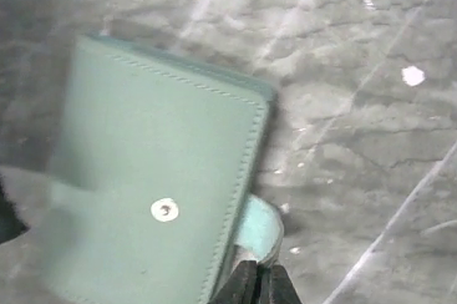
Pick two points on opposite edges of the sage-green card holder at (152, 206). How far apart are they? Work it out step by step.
True size ≈ 9.2 cm
Edge pixels: (50, 167), (278, 215)
Size in pixels = sqrt((278 - 50)^2 + (215 - 167)^2) = 233 px
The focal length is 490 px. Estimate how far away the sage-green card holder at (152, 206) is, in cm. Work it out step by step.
Depth = focal length * true size / size in pixels = 490 * 9.2 / 233 = 19.3 cm
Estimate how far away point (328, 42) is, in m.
0.175
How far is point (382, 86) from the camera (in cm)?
17.6
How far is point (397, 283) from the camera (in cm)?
19.5
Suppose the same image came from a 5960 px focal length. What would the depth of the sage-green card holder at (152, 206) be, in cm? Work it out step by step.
Depth = focal length * true size / size in pixels = 5960 * 9.2 / 233 = 235.3 cm
